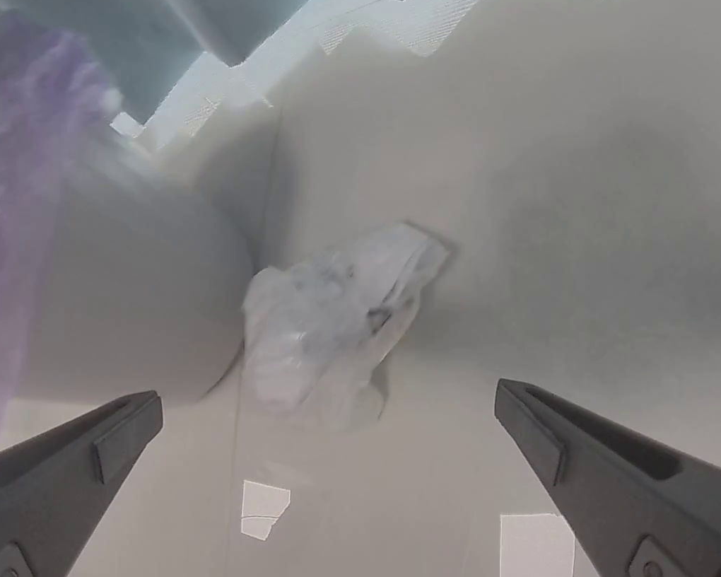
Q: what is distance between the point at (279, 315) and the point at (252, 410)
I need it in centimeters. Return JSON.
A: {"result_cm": 10.7}
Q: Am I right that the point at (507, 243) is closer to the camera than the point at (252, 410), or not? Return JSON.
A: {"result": true}
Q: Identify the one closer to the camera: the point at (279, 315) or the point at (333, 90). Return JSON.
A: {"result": "point at (279, 315)"}
